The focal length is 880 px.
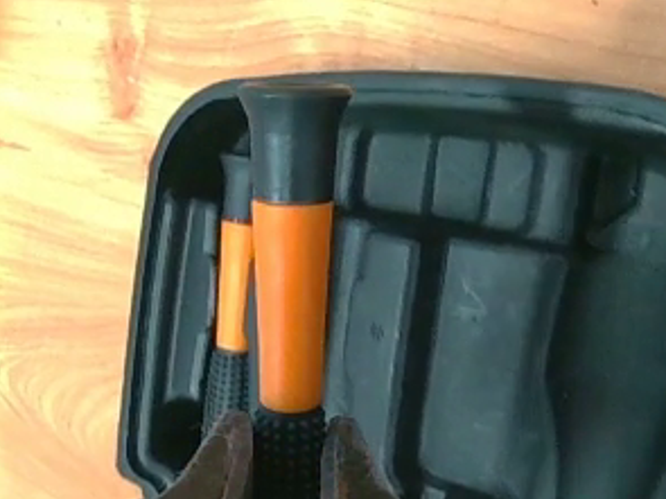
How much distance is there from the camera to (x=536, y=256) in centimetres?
18.1

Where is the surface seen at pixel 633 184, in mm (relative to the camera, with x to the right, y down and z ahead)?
(60, -13, 178)

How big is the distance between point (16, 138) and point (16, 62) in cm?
2.5

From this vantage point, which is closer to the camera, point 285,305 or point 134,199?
point 285,305

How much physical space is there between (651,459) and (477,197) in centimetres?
6.7

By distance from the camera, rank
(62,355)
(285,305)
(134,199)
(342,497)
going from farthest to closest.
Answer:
(62,355)
(134,199)
(285,305)
(342,497)

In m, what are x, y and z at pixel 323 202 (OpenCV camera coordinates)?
(-0.001, -0.006, 0.123)

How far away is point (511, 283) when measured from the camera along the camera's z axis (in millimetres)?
184

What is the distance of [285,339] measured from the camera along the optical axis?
0.416 feet

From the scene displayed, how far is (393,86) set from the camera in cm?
17.8

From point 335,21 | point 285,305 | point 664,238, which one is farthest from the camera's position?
point 335,21

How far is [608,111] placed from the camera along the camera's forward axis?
0.156 meters

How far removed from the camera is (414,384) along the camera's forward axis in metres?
0.192

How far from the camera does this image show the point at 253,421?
0.133 m

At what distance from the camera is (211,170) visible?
21.8cm

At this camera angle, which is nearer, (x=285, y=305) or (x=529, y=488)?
(x=285, y=305)

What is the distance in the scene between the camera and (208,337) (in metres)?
0.223

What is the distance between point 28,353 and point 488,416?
0.601ft

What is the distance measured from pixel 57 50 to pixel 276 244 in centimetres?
19.2

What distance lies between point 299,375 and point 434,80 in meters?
0.072

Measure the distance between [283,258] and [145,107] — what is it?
15.6 centimetres

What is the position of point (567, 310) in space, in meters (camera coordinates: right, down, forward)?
(0.048, 0.013, 0.179)
